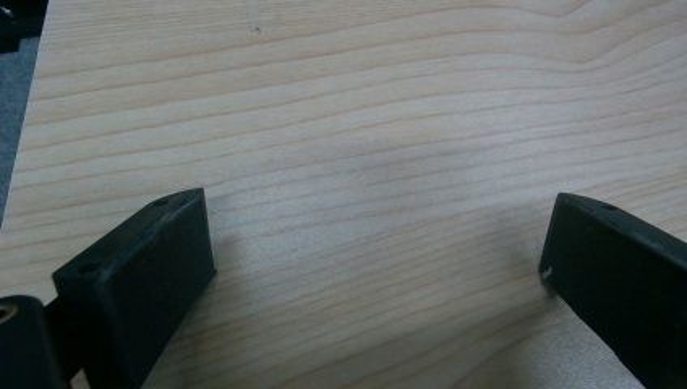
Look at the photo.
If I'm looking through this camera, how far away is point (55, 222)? It's 104 mm away.
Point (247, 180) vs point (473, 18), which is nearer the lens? Should be point (247, 180).
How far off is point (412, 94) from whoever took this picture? Its depth is about 125 mm.
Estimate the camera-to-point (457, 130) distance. Around 118 mm.
